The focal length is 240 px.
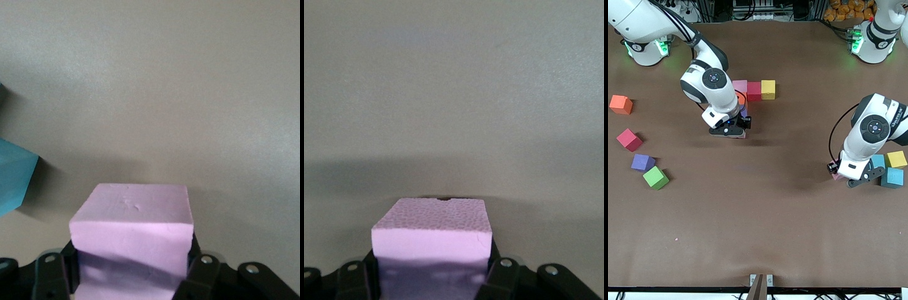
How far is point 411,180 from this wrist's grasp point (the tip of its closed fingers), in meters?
0.05

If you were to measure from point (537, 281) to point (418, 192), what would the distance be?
4.24 inches

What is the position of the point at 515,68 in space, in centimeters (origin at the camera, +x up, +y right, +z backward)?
(5.9, 4.4, -17.5)

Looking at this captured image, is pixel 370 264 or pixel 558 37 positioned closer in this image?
pixel 370 264

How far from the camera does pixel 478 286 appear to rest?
113 mm

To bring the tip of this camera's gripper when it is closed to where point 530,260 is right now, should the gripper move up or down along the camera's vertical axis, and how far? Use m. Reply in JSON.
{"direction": "down", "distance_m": 0.026}

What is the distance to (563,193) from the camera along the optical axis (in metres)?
0.18

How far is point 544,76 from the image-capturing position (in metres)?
0.17

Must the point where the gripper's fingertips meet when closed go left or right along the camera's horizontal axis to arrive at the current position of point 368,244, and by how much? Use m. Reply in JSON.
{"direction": "left", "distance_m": 0.060}

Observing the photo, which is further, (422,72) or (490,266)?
(422,72)

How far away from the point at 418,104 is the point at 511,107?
69mm

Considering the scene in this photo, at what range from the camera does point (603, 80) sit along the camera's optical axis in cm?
17.0

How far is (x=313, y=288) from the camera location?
0.10 m

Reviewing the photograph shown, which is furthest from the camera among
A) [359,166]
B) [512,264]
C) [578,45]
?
[359,166]

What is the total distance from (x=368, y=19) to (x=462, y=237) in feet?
0.56

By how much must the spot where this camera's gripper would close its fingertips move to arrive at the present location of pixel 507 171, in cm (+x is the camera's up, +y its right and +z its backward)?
(4.4, 5.1, -1.8)

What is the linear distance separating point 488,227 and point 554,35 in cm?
14.1

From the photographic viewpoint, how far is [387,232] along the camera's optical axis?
112mm

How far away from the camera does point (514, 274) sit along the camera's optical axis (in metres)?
0.10

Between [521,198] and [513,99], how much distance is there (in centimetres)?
7.5

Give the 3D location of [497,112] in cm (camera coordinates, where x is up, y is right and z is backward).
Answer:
(2.8, 3.2, -17.8)

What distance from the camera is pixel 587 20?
167 millimetres

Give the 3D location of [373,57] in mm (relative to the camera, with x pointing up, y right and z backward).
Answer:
(70, -61, -182)

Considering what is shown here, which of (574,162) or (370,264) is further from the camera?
(574,162)

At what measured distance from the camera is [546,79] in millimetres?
174

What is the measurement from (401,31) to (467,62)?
55 mm

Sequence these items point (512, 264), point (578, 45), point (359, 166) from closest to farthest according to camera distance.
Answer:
point (512, 264) → point (578, 45) → point (359, 166)
